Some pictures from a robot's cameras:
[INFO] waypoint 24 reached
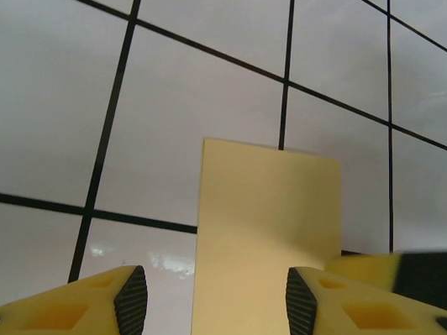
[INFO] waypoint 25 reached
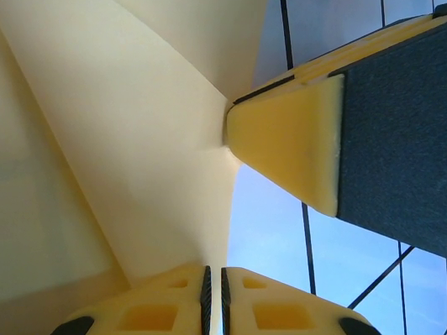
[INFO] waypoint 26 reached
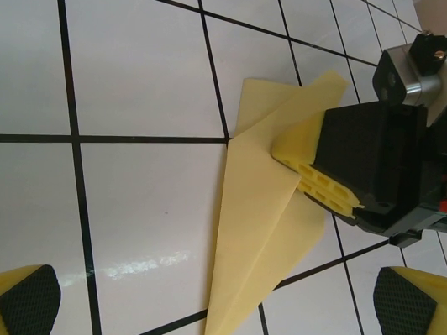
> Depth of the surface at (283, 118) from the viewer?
25.9 cm
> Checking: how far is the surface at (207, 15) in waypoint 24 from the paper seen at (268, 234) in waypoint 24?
13.1 cm
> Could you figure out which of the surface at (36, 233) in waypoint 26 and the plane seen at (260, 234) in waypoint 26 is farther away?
the plane seen at (260, 234) in waypoint 26
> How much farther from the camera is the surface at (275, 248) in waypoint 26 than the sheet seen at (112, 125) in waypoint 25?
14.6 cm
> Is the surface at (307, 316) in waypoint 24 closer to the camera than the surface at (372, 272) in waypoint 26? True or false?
true
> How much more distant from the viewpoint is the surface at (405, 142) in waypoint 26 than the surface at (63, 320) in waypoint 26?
4.7 cm
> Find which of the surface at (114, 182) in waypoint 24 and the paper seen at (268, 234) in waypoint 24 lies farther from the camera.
the paper seen at (268, 234) in waypoint 24
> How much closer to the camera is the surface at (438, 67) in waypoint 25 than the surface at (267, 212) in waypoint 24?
12.0 cm
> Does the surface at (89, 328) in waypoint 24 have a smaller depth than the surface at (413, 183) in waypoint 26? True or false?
true
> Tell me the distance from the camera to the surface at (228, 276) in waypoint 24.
17.1 cm
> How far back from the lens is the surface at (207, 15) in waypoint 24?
19.1 cm
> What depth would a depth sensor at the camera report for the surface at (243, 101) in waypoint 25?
10.2 cm
